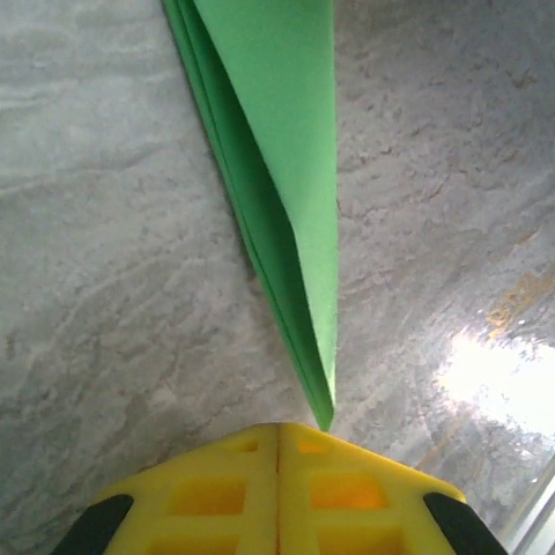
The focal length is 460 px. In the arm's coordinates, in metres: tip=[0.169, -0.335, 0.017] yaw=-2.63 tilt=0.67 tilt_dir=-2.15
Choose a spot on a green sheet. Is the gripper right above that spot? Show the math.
Green sheet: at (257, 57)
Where the gripper would land: (263, 439)
Offset right in the picture ≈ -0.004 m
Offset up in the picture ≈ 0.075 m
Picture right, in the arm's axes = (cos(yaw), sin(yaw)) = (cos(-2.63), sin(-2.63)) = (-0.872, -0.490)
Picture up, in the arm's axes = (-sin(yaw), cos(yaw)) = (0.490, -0.872)
Move = offset right × picture right + offset up × picture up = -0.004 × (-0.872, -0.490) + 0.075 × (0.490, -0.872) = (0.040, -0.063) m
Goal = tip + move = (0.169, -0.335) + (0.040, -0.063) = (0.209, -0.398) m
Distance to move = √(0.040² + (-0.063)²) = 0.075 m
Lined up (within 0.02 m)? 0.075 ≥ 0.02, so no
